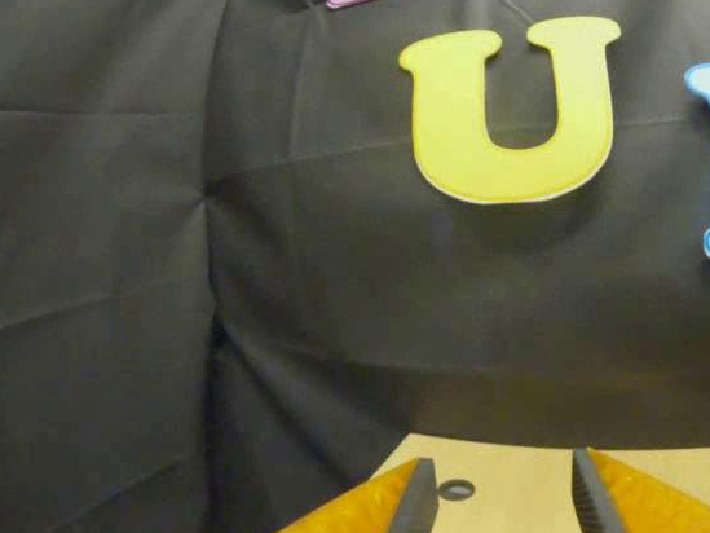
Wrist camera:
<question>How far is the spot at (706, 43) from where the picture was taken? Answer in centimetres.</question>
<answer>35.9 centimetres</answer>
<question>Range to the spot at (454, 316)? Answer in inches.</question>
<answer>25.4 inches</answer>
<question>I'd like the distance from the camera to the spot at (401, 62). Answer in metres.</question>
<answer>0.638 metres</answer>
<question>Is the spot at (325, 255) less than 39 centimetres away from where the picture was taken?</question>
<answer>Nope</answer>
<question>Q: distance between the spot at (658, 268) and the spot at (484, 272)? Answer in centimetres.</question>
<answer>26.4 centimetres</answer>
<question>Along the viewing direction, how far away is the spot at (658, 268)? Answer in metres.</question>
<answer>0.454 metres</answer>
